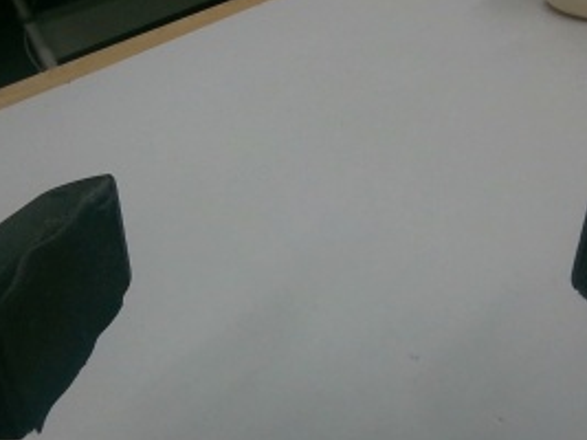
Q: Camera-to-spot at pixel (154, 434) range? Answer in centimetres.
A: 17.2
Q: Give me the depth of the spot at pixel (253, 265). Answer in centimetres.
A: 22.5
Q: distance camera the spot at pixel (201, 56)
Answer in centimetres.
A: 40.8
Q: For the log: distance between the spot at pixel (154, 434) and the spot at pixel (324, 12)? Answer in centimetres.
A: 39.6
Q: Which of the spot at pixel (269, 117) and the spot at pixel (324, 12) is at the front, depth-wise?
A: spot at pixel (269, 117)
